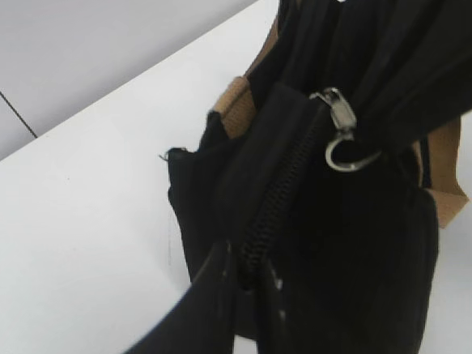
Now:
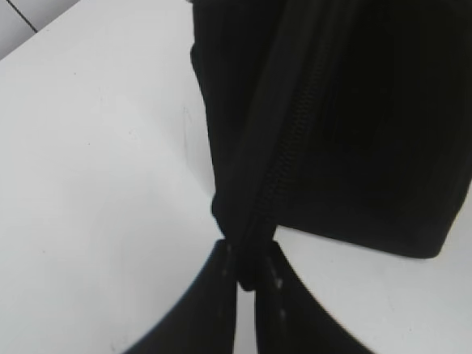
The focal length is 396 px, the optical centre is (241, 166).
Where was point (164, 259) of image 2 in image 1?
out of view
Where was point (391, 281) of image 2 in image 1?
out of view
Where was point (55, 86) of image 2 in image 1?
[47, 189]
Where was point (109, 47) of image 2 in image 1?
[103, 154]
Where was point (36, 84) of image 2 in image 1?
[29, 186]
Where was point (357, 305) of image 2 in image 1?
out of view
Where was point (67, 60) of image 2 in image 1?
[62, 165]
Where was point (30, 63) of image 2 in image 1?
[25, 166]
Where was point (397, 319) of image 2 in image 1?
out of view
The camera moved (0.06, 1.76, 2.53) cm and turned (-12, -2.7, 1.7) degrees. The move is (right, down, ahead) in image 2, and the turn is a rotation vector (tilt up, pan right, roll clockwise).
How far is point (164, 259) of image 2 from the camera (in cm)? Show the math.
In image 1: out of view, so can't triangulate
Depth by eye ≈ 26.2 cm
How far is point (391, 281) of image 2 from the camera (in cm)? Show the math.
In image 1: out of view, so can't triangulate
Depth by eye ≈ 22.9 cm
